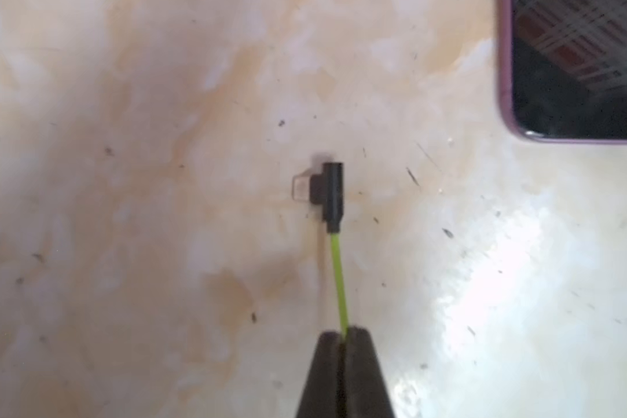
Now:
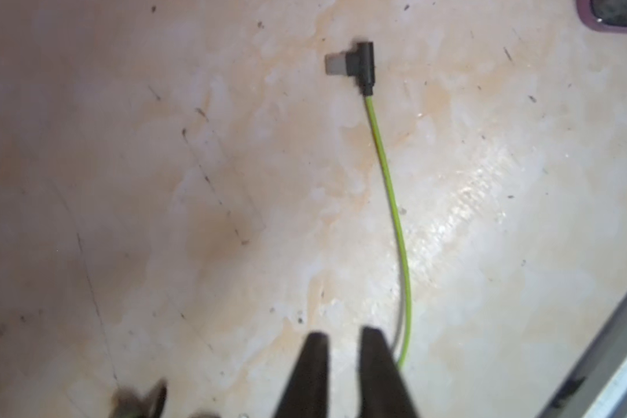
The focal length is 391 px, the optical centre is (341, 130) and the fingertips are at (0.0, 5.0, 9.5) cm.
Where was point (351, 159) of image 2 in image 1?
[215, 315]
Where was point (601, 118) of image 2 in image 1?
[546, 256]
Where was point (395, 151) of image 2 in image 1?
[268, 304]
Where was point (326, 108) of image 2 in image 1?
[184, 250]
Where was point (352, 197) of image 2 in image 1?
[215, 365]
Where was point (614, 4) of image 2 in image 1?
[550, 106]
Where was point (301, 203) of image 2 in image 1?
[152, 372]
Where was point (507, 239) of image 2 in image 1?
out of view
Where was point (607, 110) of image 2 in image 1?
[553, 246]
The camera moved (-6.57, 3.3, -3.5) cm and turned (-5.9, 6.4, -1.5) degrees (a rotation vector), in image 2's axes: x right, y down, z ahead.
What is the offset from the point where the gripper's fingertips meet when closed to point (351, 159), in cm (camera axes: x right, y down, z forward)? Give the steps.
In image 1: (215, 315)
Lens distortion: small
Without the rotation = (215, 315) rotated by (5.9, -6.4, 1.5) degrees = (167, 271)
Disparity in x = 167 - 351 = -184 px
Pixels from centre = 167 - 341 = -174 px
Depth = (focal length * move right - pixels from centre * move ahead) / disparity = (391 * (-6.57) - (-174) * (-3.5)) / (-184) = (-2568.87 - 609) / (-184) = -3177.87 / (-184) = 17.3 cm
Right of the camera = (x - centre x) * depth / focal length = (351 - 341) * 17.3 / 391 = 0.4 cm
Down from the camera = (y - centre y) * depth / focal length = (159 - 130) * 17.3 / 391 = 1.3 cm
Offset = (right, down, depth) - fingertips = (0.4, 1.3, 17.3) - (0.0, 5.0, 9.5) = (0.4, -3.7, 7.8) cm
Would the fingertips close on that exact spot? no
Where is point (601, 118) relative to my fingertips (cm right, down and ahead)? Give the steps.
In image 1: (546, 256)
Lens distortion: small
Without the rotation = (546, 256) rotated by (5.9, -6.4, 1.5) degrees = (486, 212)
Disparity in x = 486 - 601 = -115 px
Pixels from centre = 486 - 341 = 145 px
Depth = (focal length * move right - pixels from centre * move ahead) / disparity = (391 * (-6.57) - 145 * (-3.5)) / (-115) = (-2568.87 - (-507.5)) / (-115) = -2061.37 / (-115) = 17.9 cm
Right of the camera = (x - centre x) * depth / focal length = (601 - 341) * 17.9 / 391 = 11.9 cm
Down from the camera = (y - centre y) * depth / focal length = (118 - 130) * 17.9 / 391 = -0.5 cm
Offset = (right, down, depth) - fingertips = (11.9, -0.5, 17.9) - (0.0, 5.0, 9.5) = (11.9, -5.5, 8.4) cm
Would the fingertips close on that exact spot? no
